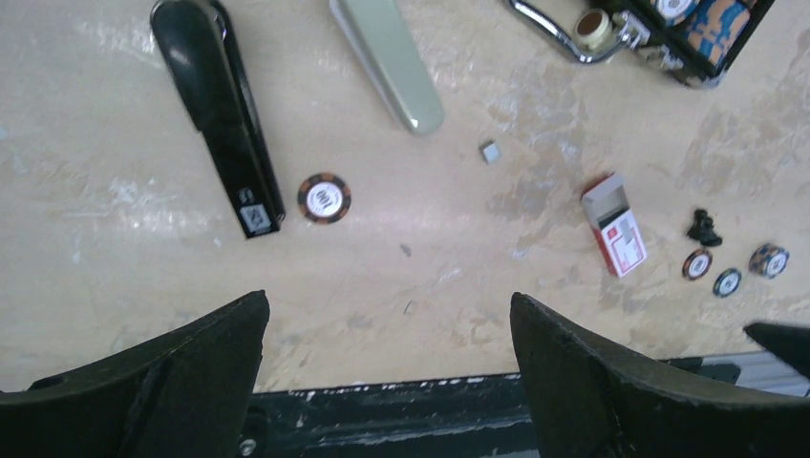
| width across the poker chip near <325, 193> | 0.04 metres. |
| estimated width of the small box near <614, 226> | 0.04 metres. |
